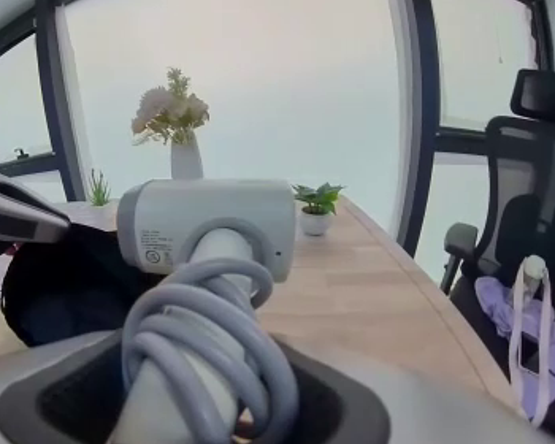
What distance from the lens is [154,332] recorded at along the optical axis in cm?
7.6

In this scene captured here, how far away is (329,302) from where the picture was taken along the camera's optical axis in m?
0.30

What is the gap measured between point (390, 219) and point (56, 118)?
1.73 m

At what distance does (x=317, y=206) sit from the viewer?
1.517 feet

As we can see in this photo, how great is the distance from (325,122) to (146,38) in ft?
2.89

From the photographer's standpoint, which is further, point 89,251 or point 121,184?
point 121,184

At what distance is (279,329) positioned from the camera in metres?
0.26

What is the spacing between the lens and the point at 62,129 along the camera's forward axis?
81.8cm

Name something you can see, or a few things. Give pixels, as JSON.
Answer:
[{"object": "office chair", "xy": [541, 175]}]

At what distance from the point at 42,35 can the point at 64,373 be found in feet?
5.02

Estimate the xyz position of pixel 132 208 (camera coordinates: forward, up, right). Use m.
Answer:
(0.123, 0.008, -0.084)

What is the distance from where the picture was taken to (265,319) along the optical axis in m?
0.27

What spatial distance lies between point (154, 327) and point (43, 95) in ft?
4.72

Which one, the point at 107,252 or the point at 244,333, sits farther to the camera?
the point at 107,252

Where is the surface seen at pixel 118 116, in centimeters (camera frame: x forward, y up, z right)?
(91.9, 52.9, -73.7)

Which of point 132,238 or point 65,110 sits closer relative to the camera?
point 132,238

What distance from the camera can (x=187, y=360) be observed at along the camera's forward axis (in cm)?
7.1

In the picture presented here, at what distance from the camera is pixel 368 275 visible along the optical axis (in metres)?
0.36
